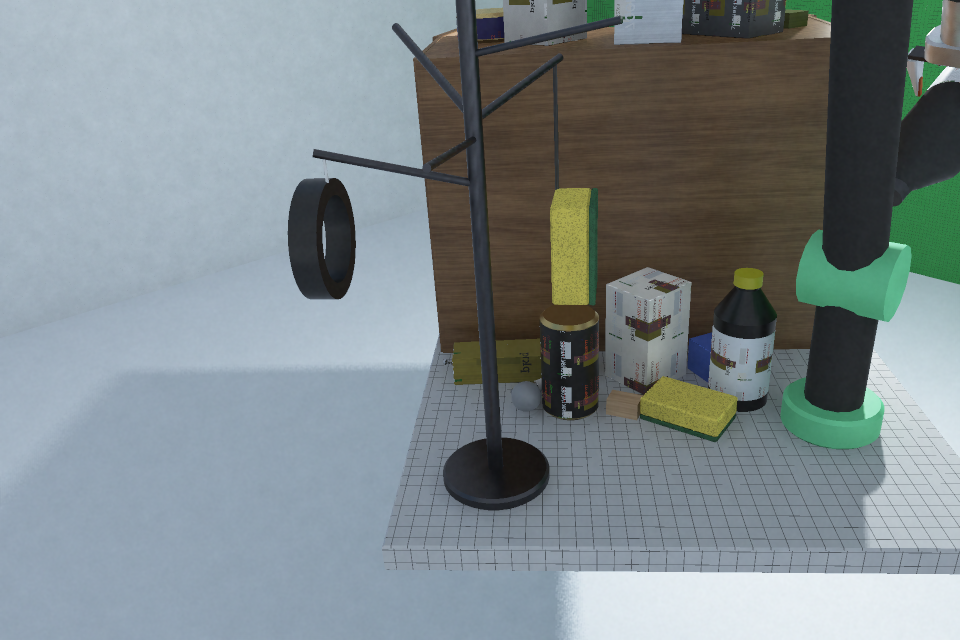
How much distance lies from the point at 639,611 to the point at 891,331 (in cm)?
177.6

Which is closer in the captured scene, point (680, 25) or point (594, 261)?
point (594, 261)

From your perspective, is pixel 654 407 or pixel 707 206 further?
pixel 707 206

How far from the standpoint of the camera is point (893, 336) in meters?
2.944

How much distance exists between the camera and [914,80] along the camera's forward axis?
0.950m

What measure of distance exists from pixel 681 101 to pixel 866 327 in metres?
0.320

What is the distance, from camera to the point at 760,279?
2.755 ft

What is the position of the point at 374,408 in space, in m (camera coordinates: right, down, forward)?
(-0.367, 0.308, 2.715)

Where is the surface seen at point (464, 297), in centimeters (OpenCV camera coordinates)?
(-2.0, -2.9, 102.1)

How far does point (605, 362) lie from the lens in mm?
970

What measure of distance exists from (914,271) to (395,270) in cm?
237.2

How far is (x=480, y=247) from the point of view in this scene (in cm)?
69.0

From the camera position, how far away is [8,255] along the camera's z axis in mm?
3352

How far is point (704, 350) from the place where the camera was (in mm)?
941

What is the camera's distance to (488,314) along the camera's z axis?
2.359 feet

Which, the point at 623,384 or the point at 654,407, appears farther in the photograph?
the point at 623,384

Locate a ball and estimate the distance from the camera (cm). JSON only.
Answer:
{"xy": [526, 396], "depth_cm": 89.7}

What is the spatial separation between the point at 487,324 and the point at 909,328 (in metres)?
2.801
